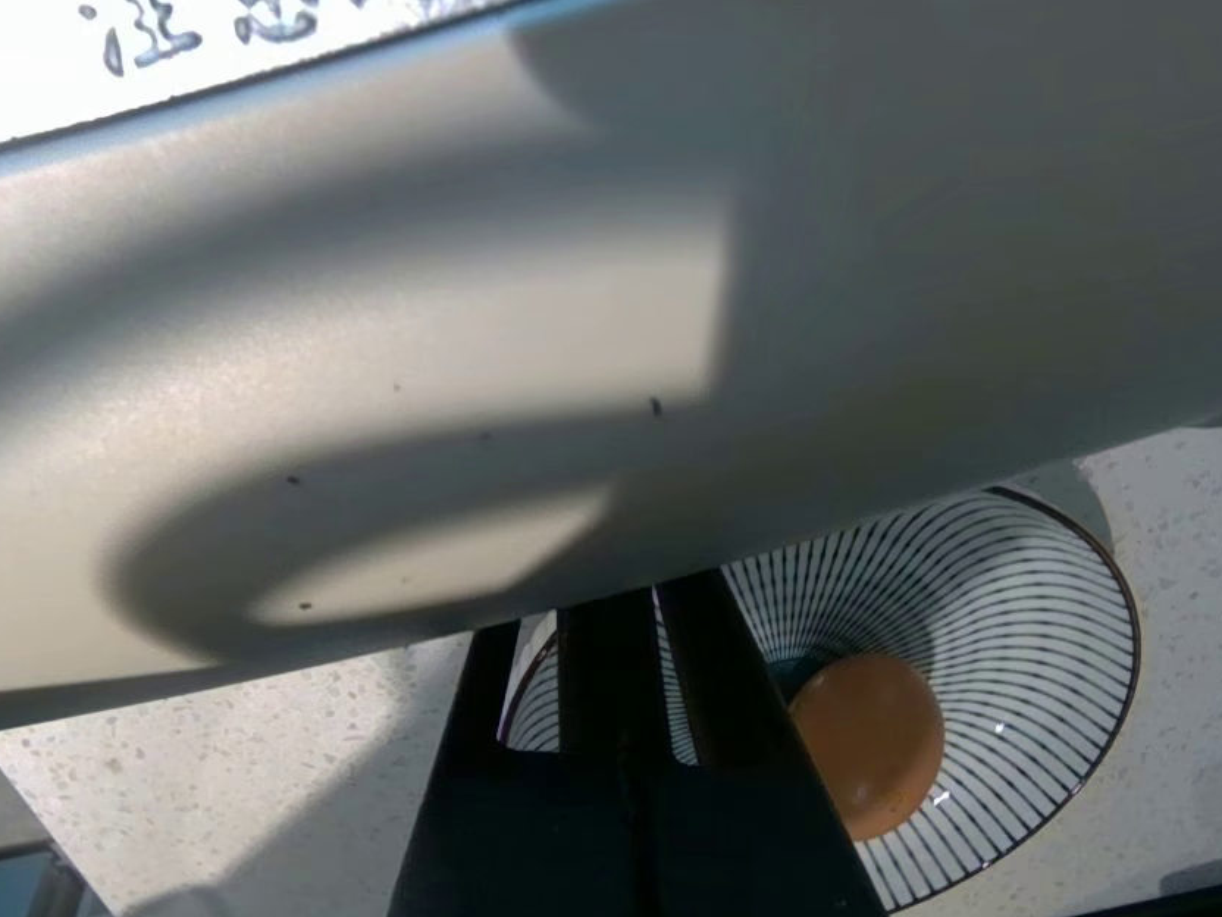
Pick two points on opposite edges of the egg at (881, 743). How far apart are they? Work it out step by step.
Actual size ≈ 4.5 cm
Edge pixels: (839, 659), (915, 812)
Size in pixels = √((915 − 839)² + (812 − 659)²) = 171 px
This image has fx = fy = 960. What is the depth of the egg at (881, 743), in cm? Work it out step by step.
Depth = focal length × actual size / size in pixels = 960 × 4.5 / 171 = 25.3 cm
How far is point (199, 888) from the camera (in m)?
0.326
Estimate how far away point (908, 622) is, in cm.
27.2
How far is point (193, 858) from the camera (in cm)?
31.7
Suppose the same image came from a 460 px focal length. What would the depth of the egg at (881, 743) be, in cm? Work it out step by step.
Depth = focal length × actual size / size in pixels = 460 × 4.5 / 171 = 12.1 cm
